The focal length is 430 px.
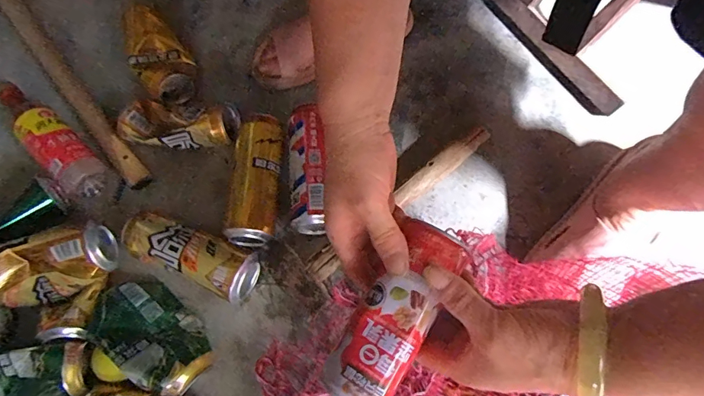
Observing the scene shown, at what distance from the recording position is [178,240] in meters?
0.496

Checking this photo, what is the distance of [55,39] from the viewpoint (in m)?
0.732

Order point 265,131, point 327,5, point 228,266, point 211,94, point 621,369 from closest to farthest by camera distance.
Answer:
point 621,369
point 327,5
point 228,266
point 265,131
point 211,94

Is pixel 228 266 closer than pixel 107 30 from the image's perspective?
Yes

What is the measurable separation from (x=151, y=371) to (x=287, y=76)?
1.377 feet

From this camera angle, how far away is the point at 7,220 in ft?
1.660

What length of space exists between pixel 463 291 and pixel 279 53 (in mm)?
473

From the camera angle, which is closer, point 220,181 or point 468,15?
point 220,181

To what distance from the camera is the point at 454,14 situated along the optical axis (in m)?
0.693

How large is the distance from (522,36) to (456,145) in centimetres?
23.8

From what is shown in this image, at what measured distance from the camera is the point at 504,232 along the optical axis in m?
0.563

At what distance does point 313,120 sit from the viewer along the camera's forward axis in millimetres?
541

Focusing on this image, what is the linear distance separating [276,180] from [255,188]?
0.028 m

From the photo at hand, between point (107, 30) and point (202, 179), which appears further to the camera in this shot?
point (107, 30)

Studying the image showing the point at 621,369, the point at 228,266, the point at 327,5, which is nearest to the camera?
the point at 621,369

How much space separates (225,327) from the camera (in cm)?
52.6

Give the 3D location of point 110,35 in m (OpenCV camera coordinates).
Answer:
(-0.406, -0.273, 0.697)

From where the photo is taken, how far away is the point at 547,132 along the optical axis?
60.9 centimetres

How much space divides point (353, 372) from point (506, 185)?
39.1cm

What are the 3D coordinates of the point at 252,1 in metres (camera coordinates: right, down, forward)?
(-0.169, -0.332, 0.713)

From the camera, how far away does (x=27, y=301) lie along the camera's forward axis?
1.685 ft

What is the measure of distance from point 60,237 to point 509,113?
0.607m

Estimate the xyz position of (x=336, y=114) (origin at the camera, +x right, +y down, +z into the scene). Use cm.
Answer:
(-1.1, -5.9, 30.0)
